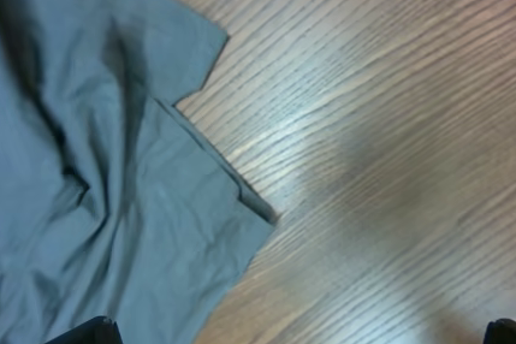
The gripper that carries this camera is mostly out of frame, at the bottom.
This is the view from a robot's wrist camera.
How far forward along the gripper's axis does the trouser hem at x=63, y=199 sit relative to the gripper's fingertips (cm)?
=> 23.6 centimeters
how much to nudge the hand left or right for the trouser hem at x=63, y=199
In cm, please.
=> 21.1 centimeters left
